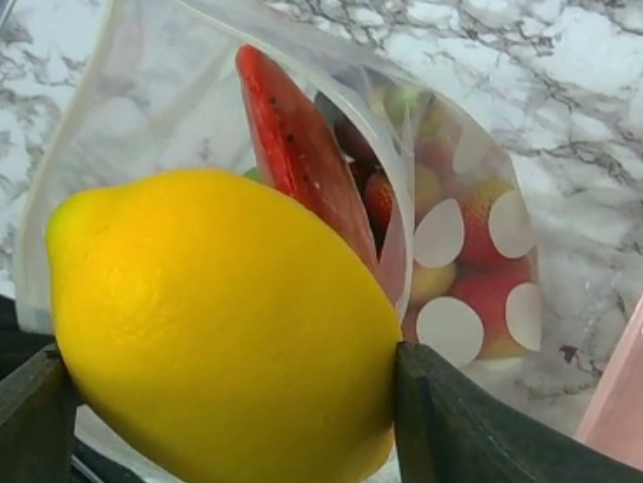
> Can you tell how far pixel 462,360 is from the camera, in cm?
27.6
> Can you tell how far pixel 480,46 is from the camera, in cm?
40.8
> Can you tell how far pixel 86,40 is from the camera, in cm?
53.3
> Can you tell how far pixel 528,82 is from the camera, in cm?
39.3
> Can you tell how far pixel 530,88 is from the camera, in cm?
39.2
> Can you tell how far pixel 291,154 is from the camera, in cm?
28.1
